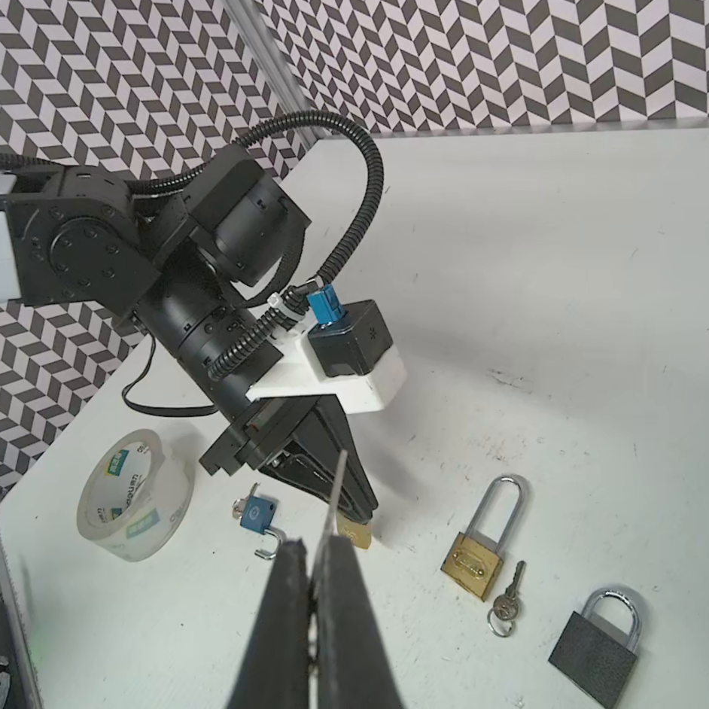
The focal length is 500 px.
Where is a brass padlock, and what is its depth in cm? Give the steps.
Position in the image: (476, 556)
Edges: (462, 586), (510, 475)
Span in pixels = √((510 - 462)² + (586 - 475)²) = 121 px
True span ≈ 7.5 cm
Distance from the camera = focal length · true span / span in pixels = 500 · 7.5 / 121 = 31.0 cm
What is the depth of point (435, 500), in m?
0.357
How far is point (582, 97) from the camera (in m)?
0.538
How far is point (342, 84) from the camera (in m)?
0.783
